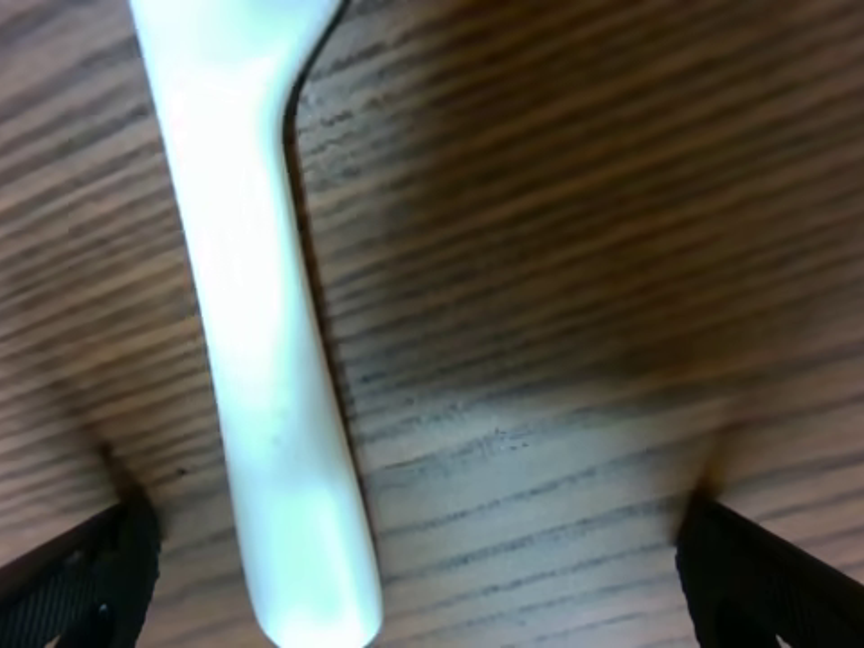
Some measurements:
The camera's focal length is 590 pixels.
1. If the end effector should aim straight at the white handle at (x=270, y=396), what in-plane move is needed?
Left 18 millimetres, then up 29 millimetres.
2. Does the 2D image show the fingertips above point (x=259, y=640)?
Yes.
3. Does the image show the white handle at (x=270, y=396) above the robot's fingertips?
Yes.
